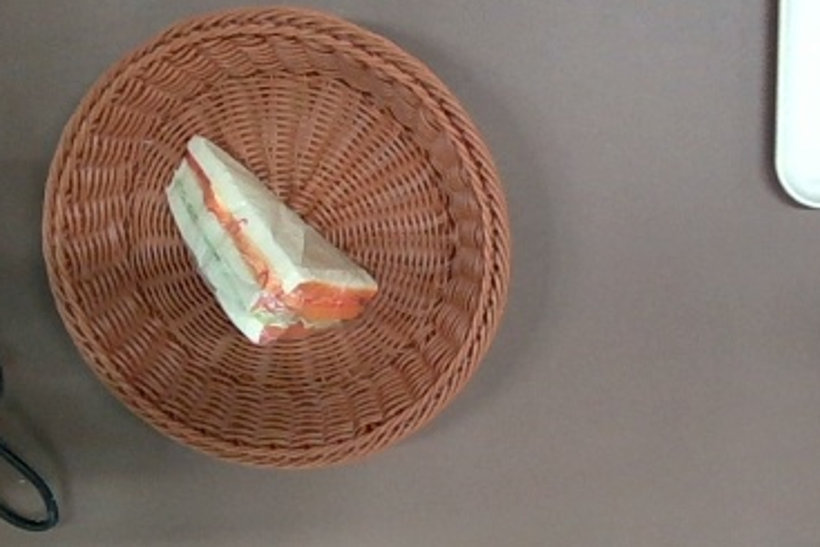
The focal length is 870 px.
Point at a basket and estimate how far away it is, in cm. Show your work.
Position in the image: (325, 108)
Edges: (45, 237), (508, 237)
Apparent size = 508 - 45 = 463 px
Real size ≈ 28.8 cm
Depth = focal length × real size / apparent size = 870 × 28.8 / 463 = 54.1 cm
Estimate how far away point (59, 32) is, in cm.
56.4
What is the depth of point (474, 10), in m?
0.56
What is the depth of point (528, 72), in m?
0.57
